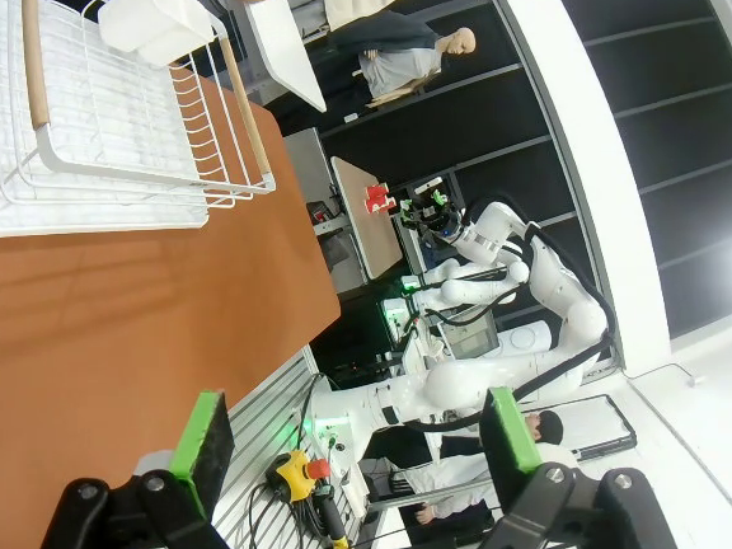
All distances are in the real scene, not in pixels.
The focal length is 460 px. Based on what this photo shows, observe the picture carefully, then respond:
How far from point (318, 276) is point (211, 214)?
0.457 m

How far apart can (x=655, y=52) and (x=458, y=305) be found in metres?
4.581

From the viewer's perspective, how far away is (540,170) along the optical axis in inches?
184.78

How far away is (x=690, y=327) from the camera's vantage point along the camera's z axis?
4778mm

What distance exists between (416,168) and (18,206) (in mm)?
4748

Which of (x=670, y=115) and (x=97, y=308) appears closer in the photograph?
(x=97, y=308)

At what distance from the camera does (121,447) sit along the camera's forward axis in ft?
1.302

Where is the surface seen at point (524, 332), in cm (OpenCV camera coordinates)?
(166.1, 60.5, 462.3)

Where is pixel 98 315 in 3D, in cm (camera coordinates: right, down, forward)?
(-28.0, 4.4, 42.6)

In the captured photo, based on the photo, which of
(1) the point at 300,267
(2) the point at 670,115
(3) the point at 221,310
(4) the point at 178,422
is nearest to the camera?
(4) the point at 178,422

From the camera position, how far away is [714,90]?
4188 mm

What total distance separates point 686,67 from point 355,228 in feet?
16.489

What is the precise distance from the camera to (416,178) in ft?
16.103

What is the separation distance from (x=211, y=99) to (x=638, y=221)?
4996mm

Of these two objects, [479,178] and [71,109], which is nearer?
[71,109]

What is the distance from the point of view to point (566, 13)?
13.924 ft

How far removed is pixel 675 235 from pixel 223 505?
564.9cm

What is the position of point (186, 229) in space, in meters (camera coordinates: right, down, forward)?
(-0.265, -0.067, 0.643)

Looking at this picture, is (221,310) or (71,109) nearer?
(71,109)

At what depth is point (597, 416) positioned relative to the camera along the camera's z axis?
12.407ft

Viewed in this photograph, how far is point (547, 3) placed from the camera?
4249 millimetres

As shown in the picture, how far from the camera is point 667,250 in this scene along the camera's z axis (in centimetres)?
467.0

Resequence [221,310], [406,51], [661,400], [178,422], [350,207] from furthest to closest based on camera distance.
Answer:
[661,400] > [406,51] > [350,207] > [221,310] > [178,422]
